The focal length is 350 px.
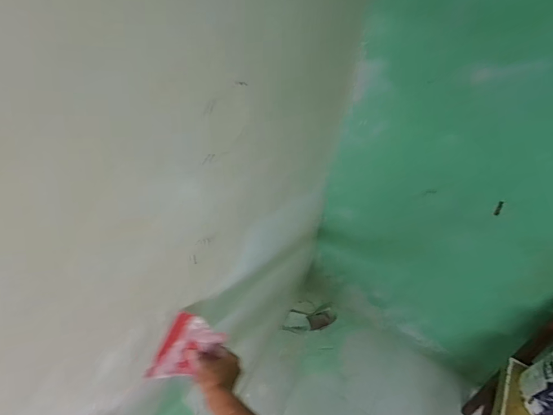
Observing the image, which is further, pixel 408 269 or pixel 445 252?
pixel 408 269

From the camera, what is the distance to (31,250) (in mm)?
360

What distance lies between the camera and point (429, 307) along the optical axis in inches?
57.09

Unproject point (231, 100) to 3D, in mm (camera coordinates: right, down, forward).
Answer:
(-65, -155, 505)

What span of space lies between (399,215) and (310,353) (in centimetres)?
66.3

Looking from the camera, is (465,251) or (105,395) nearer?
(105,395)

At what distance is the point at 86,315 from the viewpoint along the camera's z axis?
430 millimetres

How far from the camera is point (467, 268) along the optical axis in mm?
1221

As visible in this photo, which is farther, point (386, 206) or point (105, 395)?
point (386, 206)

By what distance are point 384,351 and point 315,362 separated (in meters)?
0.279

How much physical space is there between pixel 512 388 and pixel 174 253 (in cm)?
107.0

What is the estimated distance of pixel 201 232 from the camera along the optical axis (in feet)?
1.841

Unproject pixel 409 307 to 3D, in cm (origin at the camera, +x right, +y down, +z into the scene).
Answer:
(58.2, 43.8, 152.2)

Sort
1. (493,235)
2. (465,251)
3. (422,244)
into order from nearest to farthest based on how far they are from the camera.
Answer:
(493,235) < (465,251) < (422,244)

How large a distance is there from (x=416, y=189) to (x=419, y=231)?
0.181 meters

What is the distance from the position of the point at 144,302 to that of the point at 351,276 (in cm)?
109.9

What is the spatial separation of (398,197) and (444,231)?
20.0cm

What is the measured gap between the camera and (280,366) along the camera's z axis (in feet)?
4.522

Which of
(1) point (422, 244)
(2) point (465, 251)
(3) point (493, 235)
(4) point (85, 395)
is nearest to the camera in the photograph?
(4) point (85, 395)

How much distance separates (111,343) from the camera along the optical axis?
485mm

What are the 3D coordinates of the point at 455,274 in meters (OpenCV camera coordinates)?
(0.658, 0.246, 1.282)

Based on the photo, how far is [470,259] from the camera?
3.874ft

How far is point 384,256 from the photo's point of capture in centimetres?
149.9
